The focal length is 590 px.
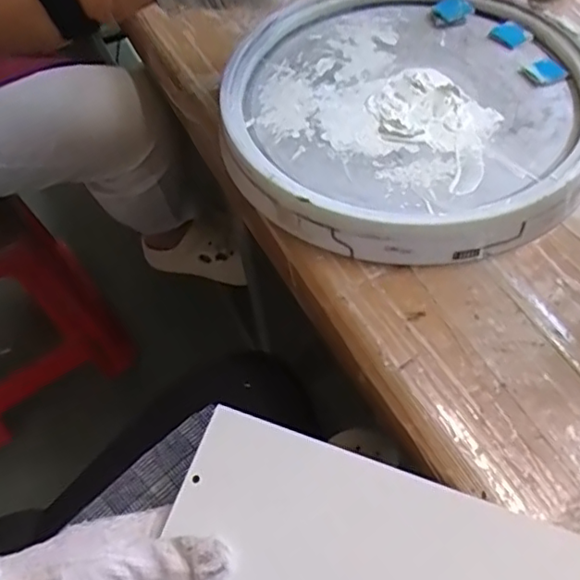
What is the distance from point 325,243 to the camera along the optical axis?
40.9 cm

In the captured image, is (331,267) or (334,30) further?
(334,30)

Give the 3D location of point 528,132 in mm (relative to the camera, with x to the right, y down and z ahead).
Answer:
(178, -117, 442)

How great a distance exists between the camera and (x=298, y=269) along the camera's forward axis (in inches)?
16.43

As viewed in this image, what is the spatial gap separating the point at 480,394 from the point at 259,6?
0.303 m

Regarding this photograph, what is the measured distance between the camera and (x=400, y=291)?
39.1 centimetres

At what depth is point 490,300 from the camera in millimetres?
385

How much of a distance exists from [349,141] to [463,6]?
18.9 centimetres

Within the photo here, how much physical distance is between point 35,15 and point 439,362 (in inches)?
17.55

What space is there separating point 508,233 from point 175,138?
1.339 feet

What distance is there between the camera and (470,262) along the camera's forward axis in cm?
40.4

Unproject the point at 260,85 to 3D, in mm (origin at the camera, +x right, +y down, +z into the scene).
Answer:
(-25, -169, 488)

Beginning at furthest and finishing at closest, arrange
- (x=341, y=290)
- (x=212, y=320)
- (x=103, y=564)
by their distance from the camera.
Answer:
1. (x=212, y=320)
2. (x=341, y=290)
3. (x=103, y=564)

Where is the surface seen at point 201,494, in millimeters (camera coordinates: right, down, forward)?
(-53, 121, 350)

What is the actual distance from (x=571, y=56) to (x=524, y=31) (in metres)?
0.050

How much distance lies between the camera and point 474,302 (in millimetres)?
385

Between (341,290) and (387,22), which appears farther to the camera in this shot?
(387,22)

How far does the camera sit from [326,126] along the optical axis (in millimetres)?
457

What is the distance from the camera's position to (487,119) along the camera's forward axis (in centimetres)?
45.0

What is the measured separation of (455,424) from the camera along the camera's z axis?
0.339 meters

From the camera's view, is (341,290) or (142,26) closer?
(341,290)

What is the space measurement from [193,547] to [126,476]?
9.4 centimetres

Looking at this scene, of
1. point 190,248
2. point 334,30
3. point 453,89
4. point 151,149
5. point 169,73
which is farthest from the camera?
point 190,248
